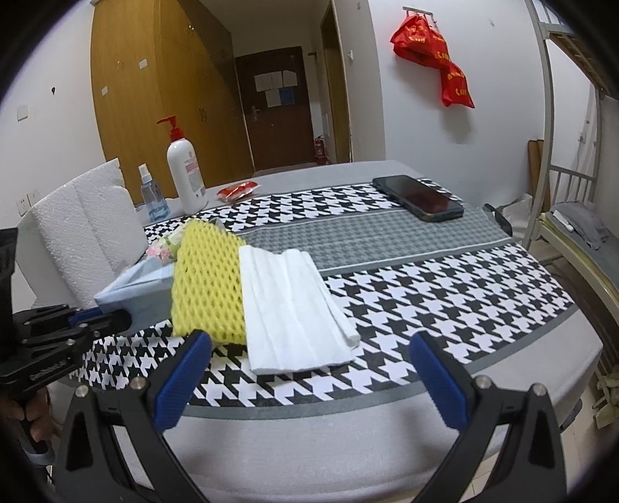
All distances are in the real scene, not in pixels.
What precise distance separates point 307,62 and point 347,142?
1747mm

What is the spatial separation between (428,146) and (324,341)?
4.809 feet

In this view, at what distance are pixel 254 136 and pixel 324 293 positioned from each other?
3.930 metres

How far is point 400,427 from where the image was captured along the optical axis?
0.104m

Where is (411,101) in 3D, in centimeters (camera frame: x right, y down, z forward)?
(57.4, -91.7, 102.3)

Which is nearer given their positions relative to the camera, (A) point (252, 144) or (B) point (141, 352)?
(B) point (141, 352)

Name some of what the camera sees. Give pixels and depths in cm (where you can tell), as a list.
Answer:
- black phone [419,197]: 31.5 cm
- bunk bed [589,253]
- white foam sheets [294,305]: 17.5 cm
- small spray bottle [153,193]: 40.8 cm

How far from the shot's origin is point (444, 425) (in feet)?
0.318

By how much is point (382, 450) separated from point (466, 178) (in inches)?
68.31

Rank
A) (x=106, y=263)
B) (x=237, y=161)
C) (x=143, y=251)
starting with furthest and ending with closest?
(x=237, y=161) > (x=143, y=251) > (x=106, y=263)

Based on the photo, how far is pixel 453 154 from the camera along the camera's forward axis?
1204 millimetres

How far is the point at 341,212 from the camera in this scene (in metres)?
0.326

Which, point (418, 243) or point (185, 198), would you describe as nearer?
point (418, 243)

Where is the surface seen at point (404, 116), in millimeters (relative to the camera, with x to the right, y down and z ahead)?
(533, -834, 1080)

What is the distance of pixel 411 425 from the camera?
4.06 inches

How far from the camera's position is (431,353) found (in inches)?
3.35

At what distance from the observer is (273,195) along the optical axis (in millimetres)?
416

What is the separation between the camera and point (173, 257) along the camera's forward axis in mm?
255
